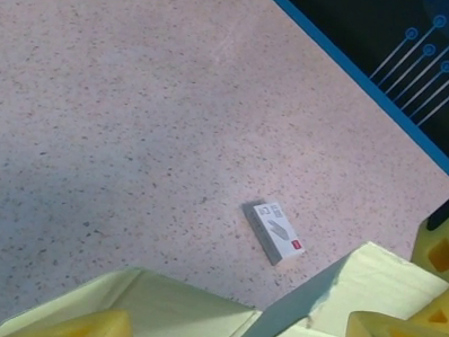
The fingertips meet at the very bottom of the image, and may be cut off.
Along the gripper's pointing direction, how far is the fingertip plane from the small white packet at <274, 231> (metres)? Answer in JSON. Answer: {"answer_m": 0.258}
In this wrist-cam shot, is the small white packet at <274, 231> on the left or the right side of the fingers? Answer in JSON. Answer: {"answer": "right"}
